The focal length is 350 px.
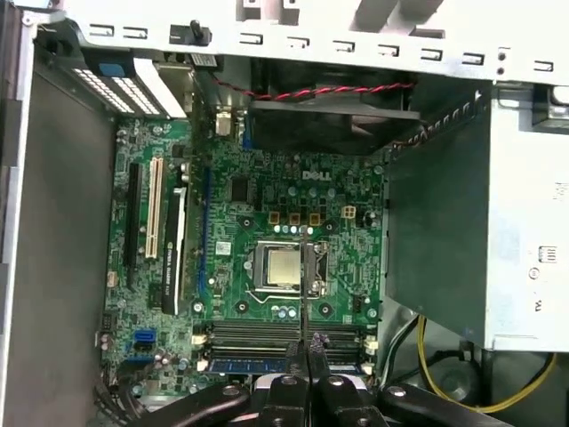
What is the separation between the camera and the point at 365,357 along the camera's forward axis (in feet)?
1.00

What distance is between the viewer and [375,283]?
1.062 ft

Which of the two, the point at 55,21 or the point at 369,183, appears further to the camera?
the point at 369,183

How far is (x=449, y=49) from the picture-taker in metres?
0.17

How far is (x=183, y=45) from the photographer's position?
16.4 centimetres

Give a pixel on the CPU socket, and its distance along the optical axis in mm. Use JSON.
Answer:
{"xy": [282, 266], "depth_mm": 313}

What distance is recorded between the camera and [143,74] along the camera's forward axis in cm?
22.1

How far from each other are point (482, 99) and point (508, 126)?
0.071 feet

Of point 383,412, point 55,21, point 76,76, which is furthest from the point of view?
point 76,76

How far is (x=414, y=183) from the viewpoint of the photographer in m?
0.28

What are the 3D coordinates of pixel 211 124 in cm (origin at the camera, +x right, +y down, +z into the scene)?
(-6.2, -8.0, 30.2)

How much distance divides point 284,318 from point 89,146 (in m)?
0.21

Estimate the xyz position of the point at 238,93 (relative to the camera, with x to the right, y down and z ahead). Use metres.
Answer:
(-0.032, -0.089, 0.251)

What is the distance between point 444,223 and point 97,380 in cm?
29.7

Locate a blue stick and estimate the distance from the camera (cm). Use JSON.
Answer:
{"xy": [253, 365], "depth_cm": 30.3}

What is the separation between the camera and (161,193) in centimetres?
30.0

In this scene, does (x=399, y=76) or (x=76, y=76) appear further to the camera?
(x=76, y=76)

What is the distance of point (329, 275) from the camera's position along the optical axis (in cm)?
32.1

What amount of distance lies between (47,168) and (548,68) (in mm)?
290
